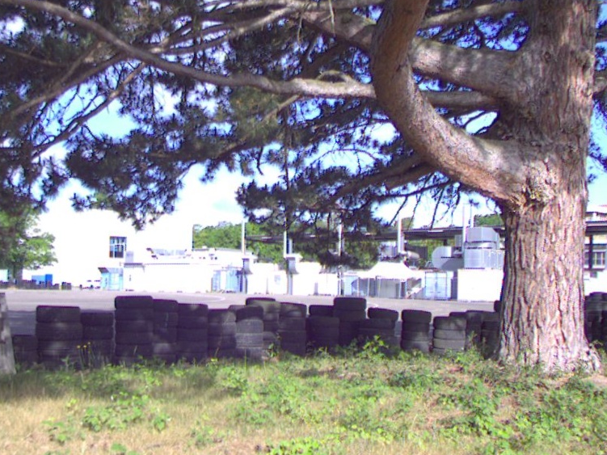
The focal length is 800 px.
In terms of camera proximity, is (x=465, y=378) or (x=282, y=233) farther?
(x=282, y=233)

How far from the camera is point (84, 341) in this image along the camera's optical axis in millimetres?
11896

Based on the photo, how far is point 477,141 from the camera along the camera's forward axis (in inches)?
379

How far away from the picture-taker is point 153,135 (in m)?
12.4

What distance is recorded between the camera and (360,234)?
16942 mm

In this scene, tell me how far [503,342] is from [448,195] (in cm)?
308

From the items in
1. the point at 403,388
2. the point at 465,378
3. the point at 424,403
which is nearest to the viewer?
the point at 424,403

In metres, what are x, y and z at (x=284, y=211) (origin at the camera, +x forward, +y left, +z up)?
(15.90, 0.40, 0.30)

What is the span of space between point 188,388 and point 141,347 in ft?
13.1

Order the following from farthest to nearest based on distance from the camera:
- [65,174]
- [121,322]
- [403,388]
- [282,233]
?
[282,233] > [121,322] > [65,174] > [403,388]

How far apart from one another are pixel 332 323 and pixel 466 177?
21.4 feet

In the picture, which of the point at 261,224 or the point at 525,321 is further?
the point at 261,224

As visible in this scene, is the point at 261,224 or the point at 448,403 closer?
the point at 448,403

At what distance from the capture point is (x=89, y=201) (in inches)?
530

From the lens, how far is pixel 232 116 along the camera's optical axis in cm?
1091

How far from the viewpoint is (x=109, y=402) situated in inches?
276

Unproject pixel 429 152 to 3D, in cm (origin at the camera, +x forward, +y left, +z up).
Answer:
(920, -136, 78)

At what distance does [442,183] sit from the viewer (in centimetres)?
1289

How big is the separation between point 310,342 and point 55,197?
4.68m

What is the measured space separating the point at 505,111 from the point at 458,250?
70.5m

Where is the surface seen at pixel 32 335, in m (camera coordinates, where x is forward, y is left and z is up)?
(11.10, 3.89, -1.50)

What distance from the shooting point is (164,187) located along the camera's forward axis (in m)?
12.8

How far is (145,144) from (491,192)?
5140mm
